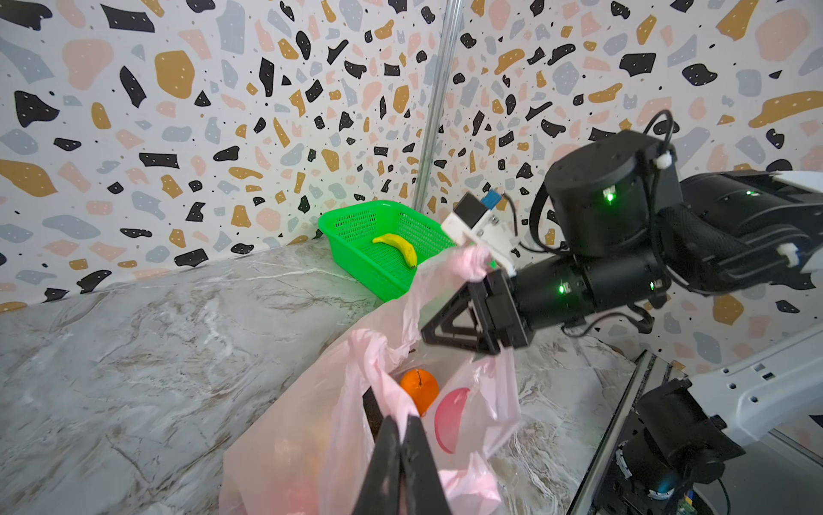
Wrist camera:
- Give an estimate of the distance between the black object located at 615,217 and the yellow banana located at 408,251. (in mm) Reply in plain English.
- It comes to 556 mm.
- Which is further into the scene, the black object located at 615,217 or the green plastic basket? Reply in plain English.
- The green plastic basket is farther.
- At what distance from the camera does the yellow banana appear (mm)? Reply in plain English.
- That's 734 mm.
